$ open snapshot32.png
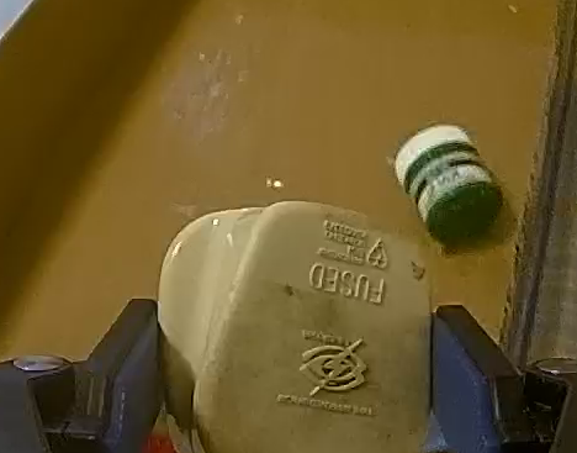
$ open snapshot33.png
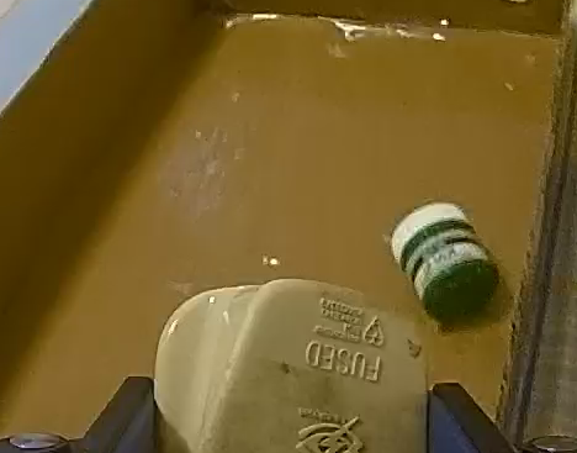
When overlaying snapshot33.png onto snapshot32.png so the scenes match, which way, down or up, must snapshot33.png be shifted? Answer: up
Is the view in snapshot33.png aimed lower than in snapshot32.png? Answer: no
